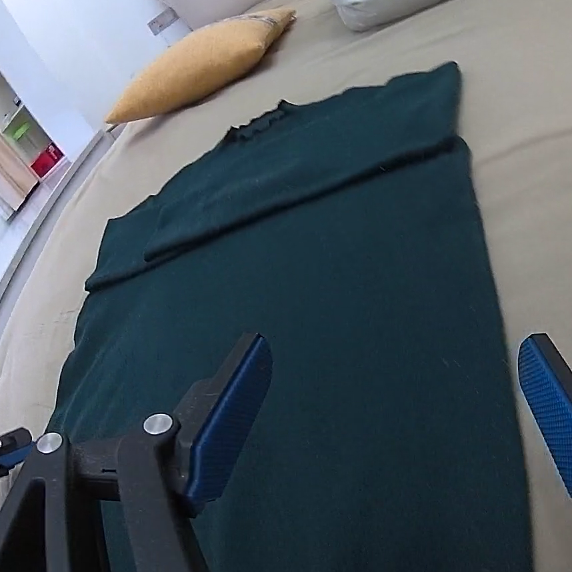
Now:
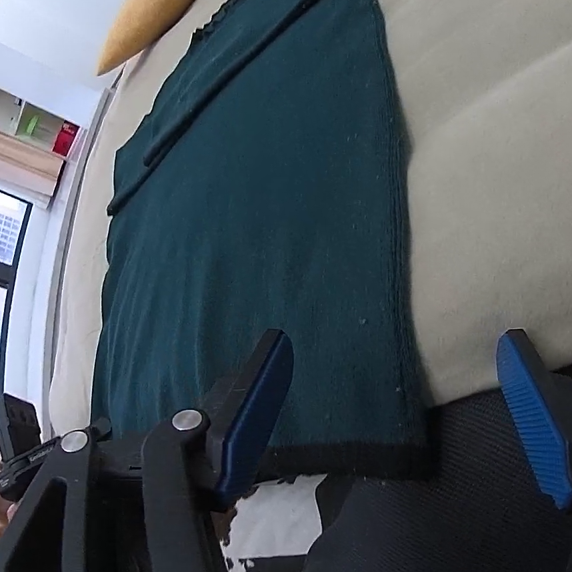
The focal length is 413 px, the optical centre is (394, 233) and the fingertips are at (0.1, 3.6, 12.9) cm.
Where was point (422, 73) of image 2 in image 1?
[531, 311]
